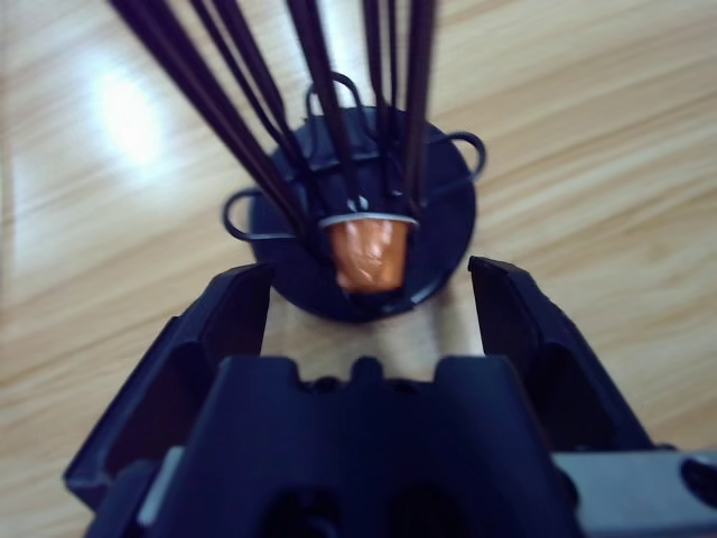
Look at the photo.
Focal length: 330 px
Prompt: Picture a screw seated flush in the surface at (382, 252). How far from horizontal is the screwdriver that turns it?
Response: 61°.

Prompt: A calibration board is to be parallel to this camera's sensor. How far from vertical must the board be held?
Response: 74°.

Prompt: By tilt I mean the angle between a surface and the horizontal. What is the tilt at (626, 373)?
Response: 0°.

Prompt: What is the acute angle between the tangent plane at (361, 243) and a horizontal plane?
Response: 21°.

